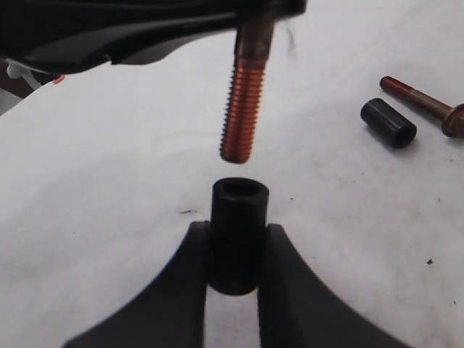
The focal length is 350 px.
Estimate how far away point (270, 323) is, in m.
0.079
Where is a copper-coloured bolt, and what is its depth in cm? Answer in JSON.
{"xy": [246, 109], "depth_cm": 11.0}
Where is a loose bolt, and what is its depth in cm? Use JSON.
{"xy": [428, 105], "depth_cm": 22.2}
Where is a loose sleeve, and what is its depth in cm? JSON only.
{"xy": [389, 122], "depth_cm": 21.9}
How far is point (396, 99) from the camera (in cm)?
24.9
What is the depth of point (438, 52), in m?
0.262
